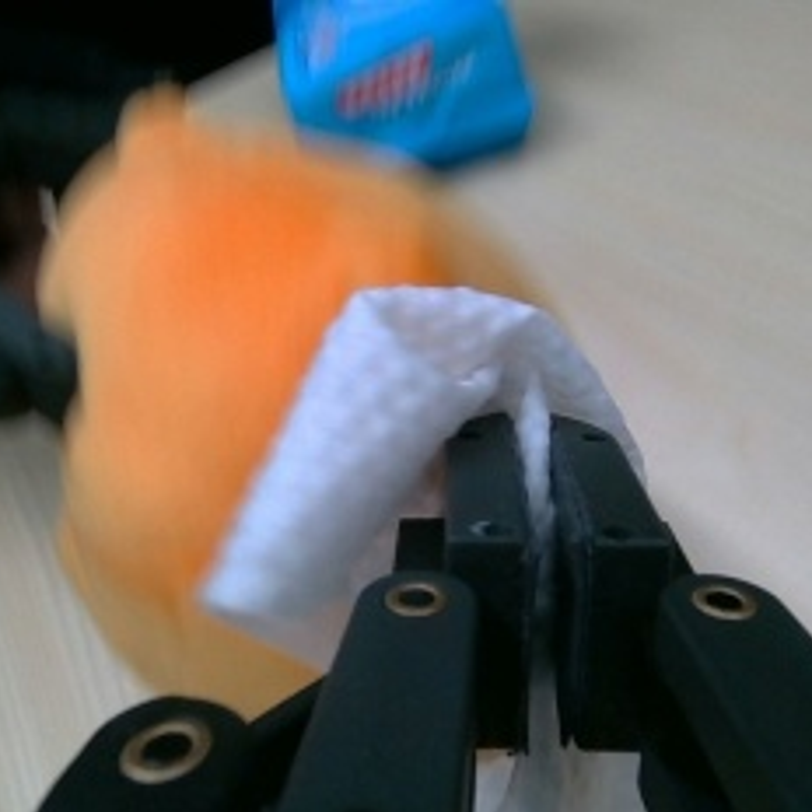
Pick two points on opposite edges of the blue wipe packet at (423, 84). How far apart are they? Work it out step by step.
True span ≈ 11.0 cm
Opposite edges: (285, 84), (526, 84)
Apparent span = 526 - 285 = 241 px
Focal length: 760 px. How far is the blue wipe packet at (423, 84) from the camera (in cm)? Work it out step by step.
Depth = focal length × true span / apparent span = 760 × 11.0 / 241 = 34.7 cm
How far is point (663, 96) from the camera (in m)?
0.39
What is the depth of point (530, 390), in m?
0.11
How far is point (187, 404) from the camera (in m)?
0.12
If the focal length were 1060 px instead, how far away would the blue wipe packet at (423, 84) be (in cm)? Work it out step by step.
Depth = focal length × true span / apparent span = 1060 × 11.0 / 241 = 48.4 cm
